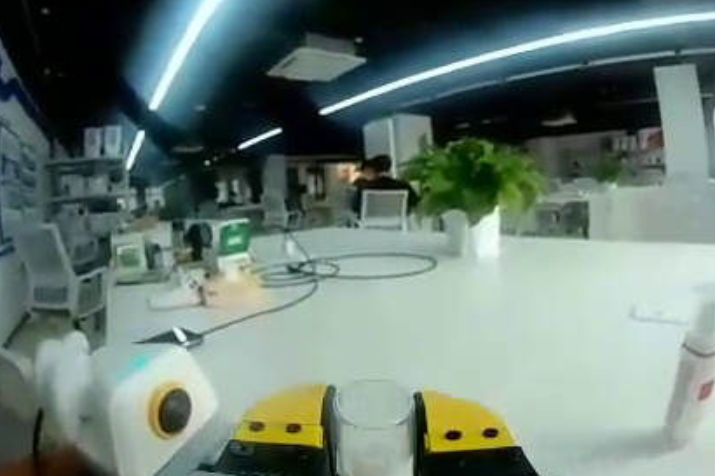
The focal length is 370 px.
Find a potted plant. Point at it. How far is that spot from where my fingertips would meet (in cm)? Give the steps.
Where the fingertips would meet: at (413, 366), depth ≈ 12.8 cm
Potted plant: at (469, 176), depth ≈ 82.7 cm
Forward = object depth - fingertip depth = 82.7 - 12.8 = 69.9 cm
Right of the fingertips ≈ 18.8 cm
Down from the fingertips ≈ -14.3 cm
Distance = √(forward² + right² + down²) = √(69.9² + 18.8² + (-14.3)²) = 73.8 cm
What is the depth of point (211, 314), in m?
0.58
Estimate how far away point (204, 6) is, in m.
2.23
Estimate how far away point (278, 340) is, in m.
0.48
